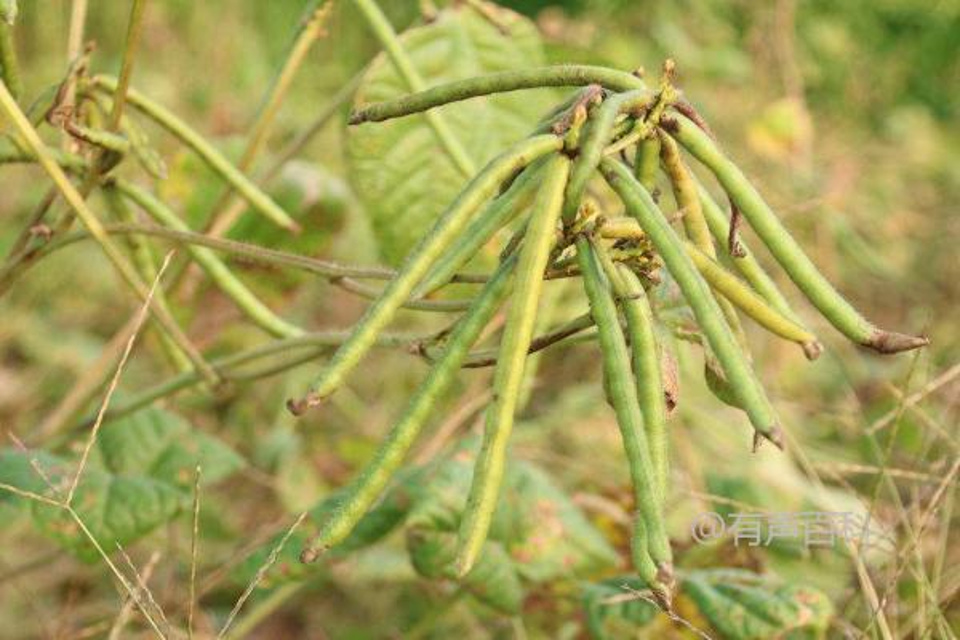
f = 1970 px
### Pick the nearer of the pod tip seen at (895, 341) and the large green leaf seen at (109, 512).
The pod tip is closer to the camera.

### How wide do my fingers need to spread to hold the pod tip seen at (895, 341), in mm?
Looks like 4 mm.

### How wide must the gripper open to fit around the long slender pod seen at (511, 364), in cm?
About 0.5 cm.

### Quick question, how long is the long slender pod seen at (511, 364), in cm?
Looks like 8.2 cm.

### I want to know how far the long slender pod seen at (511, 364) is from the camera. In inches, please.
Close to 14.8 in.

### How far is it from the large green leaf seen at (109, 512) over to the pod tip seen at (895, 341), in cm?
Straight line: 25.4 cm.

